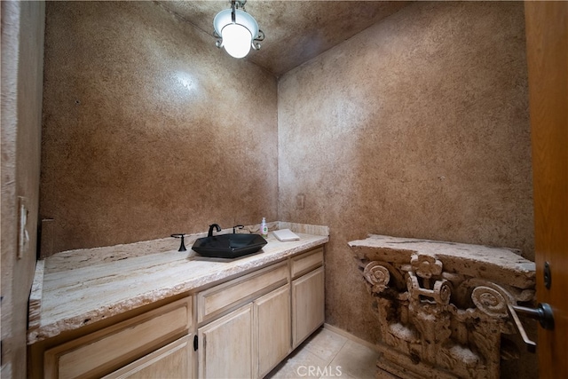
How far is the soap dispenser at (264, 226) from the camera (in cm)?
196.1
